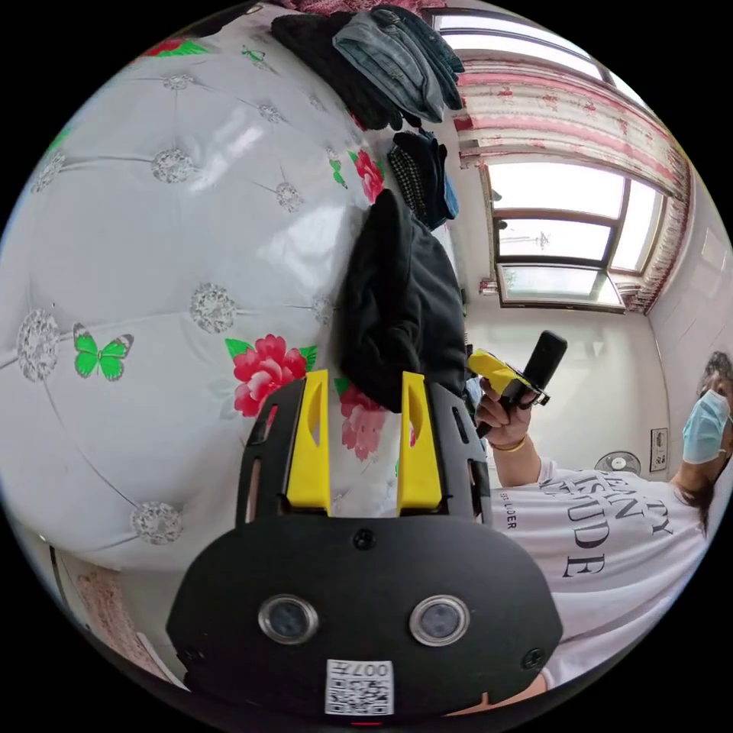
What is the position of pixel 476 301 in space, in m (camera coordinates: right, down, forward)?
(1.670, -1.132, 3.010)

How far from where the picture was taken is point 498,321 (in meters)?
2.768

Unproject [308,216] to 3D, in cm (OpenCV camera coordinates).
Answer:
(-9.0, -23.1, 26.0)

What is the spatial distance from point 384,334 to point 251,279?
0.194 metres

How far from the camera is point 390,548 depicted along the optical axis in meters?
0.045

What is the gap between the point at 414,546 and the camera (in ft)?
0.148

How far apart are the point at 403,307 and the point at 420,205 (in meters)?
0.501

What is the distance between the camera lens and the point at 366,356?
0.992 ft

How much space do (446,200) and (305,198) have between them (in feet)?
1.649

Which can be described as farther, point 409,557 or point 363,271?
point 363,271

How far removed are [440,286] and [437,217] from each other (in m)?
0.331

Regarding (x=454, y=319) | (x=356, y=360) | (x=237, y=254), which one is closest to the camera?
(x=237, y=254)

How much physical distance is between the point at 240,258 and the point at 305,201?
5.85 inches

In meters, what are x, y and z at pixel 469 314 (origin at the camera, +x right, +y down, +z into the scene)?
(1.544, -0.919, 3.040)

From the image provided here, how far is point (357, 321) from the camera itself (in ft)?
1.039

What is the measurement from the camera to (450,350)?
1.488 feet

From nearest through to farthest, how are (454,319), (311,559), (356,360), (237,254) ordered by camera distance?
(311,559)
(237,254)
(356,360)
(454,319)

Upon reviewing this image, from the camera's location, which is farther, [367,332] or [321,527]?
[367,332]

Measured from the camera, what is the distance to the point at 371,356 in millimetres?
298

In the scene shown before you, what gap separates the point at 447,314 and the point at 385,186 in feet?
1.310

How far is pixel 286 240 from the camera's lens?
0.236 m

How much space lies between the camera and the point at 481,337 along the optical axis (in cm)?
286.9

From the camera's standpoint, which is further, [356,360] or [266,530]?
[356,360]
